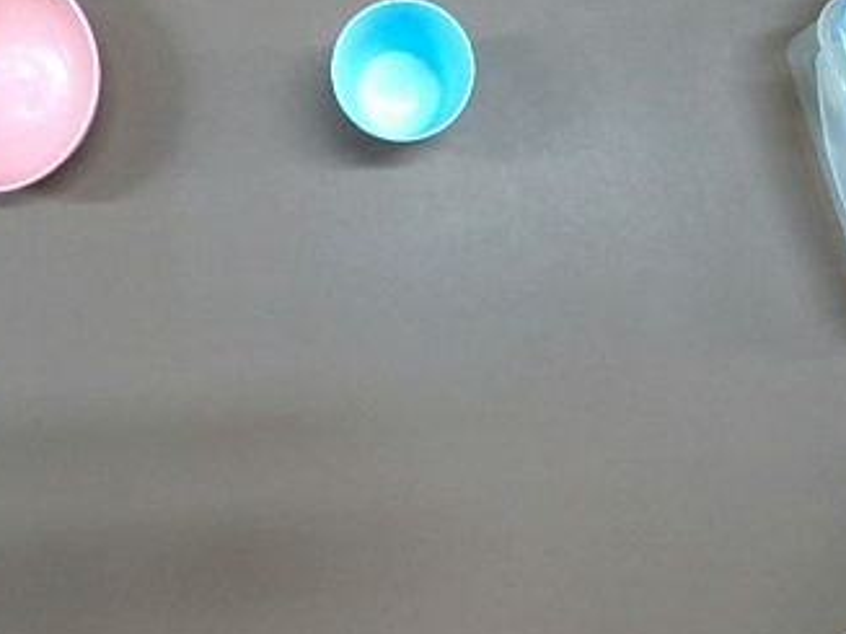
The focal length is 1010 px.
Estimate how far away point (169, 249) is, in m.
0.620
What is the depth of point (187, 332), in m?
0.623
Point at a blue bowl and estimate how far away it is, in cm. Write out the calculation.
Location: (404, 60)
Edges: (332, 69), (474, 69)
Size in pixels = 474 - 332 = 142 px
Actual size ~ 8.1 cm
Depth = focal length * actual size / size in pixels = 1010 * 8.1 / 142 = 57.6 cm
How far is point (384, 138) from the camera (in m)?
0.580
